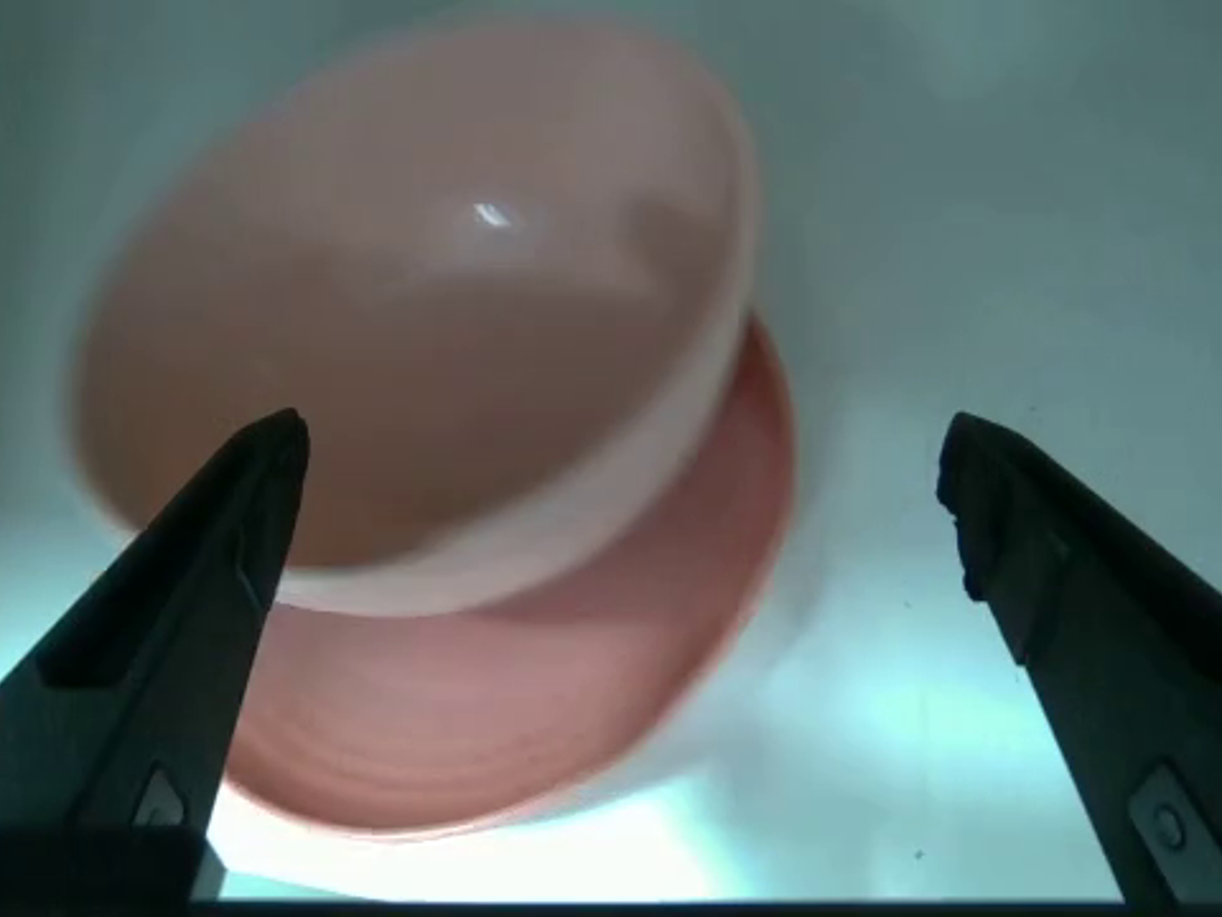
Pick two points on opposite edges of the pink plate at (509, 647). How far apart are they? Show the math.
Real span ≈ 12.8 cm
Endpoints: (256, 798), (793, 480)
Apparent span = √((793 − 256)² + (798 − 480)²) = 624 px
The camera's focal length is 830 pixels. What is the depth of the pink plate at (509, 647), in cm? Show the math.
Distance from the camera = focal length × real span / apparent span = 830 × 12.8 / 624 = 17.0 cm
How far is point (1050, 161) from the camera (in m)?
0.192
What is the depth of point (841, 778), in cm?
14.9
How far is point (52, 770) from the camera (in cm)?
6.5
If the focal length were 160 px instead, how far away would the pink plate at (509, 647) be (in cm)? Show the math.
Distance from the camera = focal length × real span / apparent span = 160 × 12.8 / 624 = 3.3 cm
